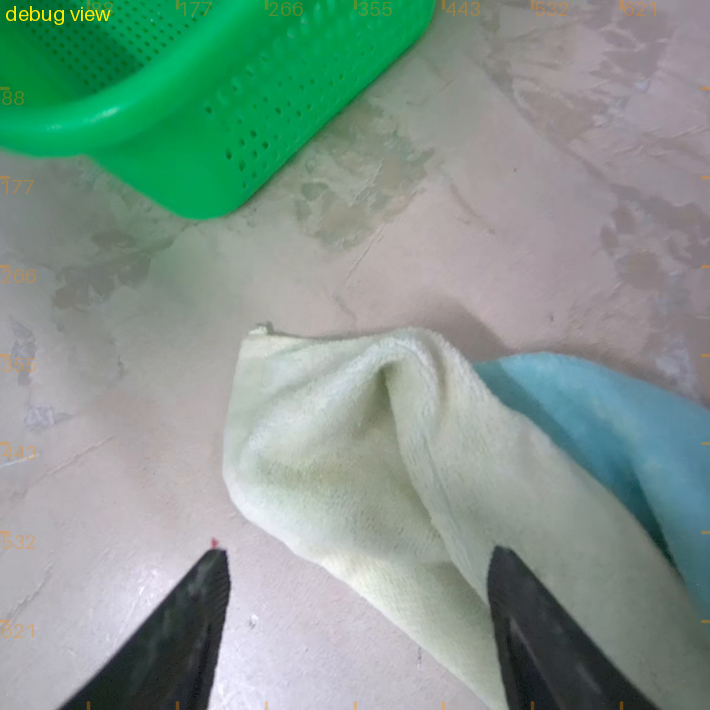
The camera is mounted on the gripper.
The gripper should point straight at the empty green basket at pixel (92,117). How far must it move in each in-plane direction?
7.8 cm left, 9.2 cm up
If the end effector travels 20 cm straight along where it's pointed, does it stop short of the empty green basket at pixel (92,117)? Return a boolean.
false
